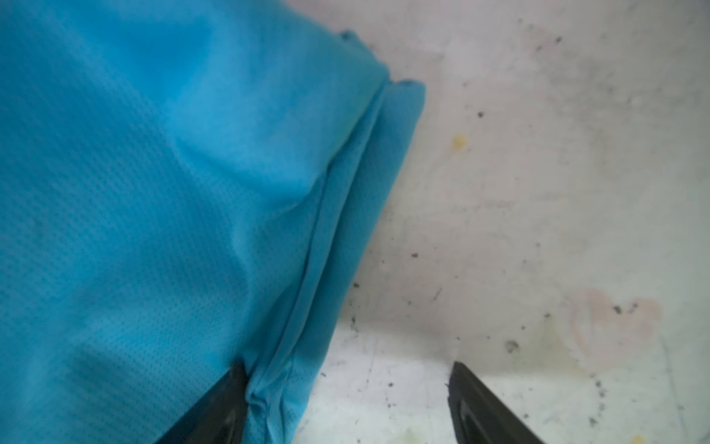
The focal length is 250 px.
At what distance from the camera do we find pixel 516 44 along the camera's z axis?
0.070 meters

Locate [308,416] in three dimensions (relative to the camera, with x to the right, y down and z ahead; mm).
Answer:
(-17, 73, 107)

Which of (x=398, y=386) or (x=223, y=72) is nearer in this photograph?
(x=223, y=72)

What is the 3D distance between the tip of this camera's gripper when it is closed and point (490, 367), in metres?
0.057

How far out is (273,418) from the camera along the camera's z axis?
0.318ft

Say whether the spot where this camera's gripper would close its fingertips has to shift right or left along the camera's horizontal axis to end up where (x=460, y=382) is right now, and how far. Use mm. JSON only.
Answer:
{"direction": "right", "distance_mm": 38}

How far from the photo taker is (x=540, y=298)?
9.0 centimetres

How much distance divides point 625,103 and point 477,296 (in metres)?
0.069

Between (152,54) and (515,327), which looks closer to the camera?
(152,54)

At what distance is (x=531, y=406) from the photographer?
102 mm

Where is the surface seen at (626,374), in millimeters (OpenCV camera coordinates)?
(109, 51, 97)

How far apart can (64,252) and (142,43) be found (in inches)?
2.38

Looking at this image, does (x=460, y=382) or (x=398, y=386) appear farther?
(x=398, y=386)

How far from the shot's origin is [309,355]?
0.303ft

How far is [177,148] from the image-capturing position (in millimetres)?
71

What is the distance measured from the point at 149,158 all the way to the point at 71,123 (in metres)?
0.019

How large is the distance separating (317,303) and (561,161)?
90mm

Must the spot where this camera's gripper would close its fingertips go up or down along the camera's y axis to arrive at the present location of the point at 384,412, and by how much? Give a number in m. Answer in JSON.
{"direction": "down", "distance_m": 0.020}

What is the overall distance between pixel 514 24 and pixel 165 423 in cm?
16.5

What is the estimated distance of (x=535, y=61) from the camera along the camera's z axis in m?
0.071

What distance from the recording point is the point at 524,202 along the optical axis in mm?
81

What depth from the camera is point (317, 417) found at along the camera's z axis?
0.351 feet

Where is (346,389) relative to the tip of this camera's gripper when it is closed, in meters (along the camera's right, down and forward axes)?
(0.000, 0.009, 0.008)

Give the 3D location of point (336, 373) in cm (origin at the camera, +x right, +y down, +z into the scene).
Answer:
(-0.5, 5.2, 10.1)

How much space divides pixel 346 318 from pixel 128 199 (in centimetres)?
7.8
